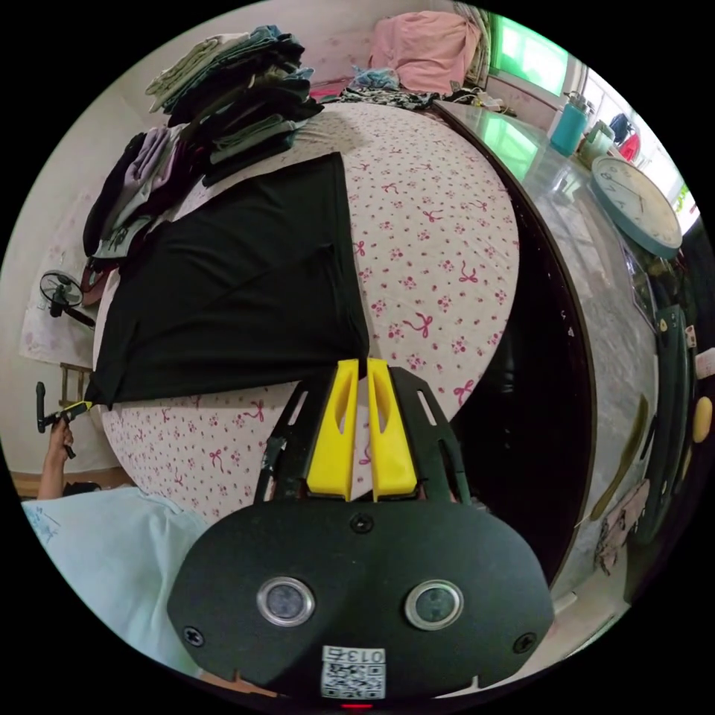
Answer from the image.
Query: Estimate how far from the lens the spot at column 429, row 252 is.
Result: 22.3 centimetres
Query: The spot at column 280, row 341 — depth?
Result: 21.9 centimetres
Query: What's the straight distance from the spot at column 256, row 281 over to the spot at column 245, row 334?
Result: 7.0 centimetres
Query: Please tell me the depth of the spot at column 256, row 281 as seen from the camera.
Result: 23.6 centimetres
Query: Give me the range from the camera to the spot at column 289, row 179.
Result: 26.9 centimetres
